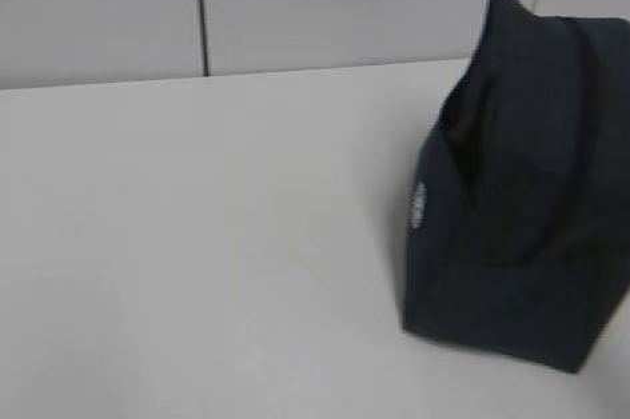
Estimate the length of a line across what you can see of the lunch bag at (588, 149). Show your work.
True size ≈ 22.7 cm
Endpoints: (533, 362), (623, 19)
Size in the image = √((623 - 533)² + (362 - 19)²) = 355 px
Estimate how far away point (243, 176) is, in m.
0.570
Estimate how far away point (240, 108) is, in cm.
65.3
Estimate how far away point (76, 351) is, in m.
0.425
